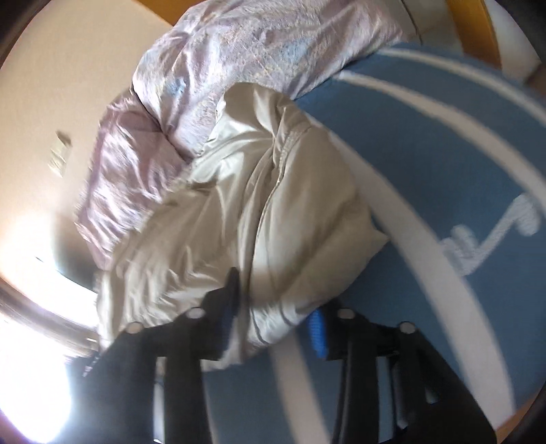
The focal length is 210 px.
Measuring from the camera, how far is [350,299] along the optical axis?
0.473 ft

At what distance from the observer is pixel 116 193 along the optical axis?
1.477ft

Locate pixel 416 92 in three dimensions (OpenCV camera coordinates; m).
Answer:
(0.190, -0.172, 0.187)

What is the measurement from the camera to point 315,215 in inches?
4.27

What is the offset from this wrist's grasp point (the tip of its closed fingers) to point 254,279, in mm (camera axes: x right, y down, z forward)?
(-11, -4, -13)

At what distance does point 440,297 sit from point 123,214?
2.150 ft

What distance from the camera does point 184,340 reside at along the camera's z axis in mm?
63

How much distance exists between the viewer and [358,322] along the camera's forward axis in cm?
7.5

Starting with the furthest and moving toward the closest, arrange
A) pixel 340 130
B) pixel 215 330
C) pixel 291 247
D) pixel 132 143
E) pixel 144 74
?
1. pixel 132 143
2. pixel 144 74
3. pixel 340 130
4. pixel 291 247
5. pixel 215 330

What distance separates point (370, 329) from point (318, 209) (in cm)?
6.5

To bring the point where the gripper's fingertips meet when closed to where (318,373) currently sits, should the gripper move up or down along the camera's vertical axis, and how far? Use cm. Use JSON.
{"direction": "down", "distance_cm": 7.7}

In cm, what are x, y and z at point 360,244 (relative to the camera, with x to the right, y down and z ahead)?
(5.0, 1.2, 11.1)

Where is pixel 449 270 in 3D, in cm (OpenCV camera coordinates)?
(12.3, 3.3, 10.3)

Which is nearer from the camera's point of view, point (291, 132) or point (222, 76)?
point (291, 132)

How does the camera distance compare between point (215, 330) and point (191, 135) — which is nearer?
point (215, 330)

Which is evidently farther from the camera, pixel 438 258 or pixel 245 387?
pixel 245 387

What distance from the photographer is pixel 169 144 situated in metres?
0.44

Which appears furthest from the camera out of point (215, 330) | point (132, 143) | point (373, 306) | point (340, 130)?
point (132, 143)

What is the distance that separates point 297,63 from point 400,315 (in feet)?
1.32

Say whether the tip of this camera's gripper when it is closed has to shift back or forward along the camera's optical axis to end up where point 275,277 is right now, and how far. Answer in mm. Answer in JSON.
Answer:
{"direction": "back", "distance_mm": 20}

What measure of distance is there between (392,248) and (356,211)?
57 millimetres

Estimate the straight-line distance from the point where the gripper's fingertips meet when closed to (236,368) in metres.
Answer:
0.12

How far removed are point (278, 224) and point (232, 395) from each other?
18.1 centimetres

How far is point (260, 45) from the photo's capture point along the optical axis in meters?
0.28

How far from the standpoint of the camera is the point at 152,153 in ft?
1.42

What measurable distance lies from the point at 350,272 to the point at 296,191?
5.5cm

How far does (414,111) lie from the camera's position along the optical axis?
17.8 cm
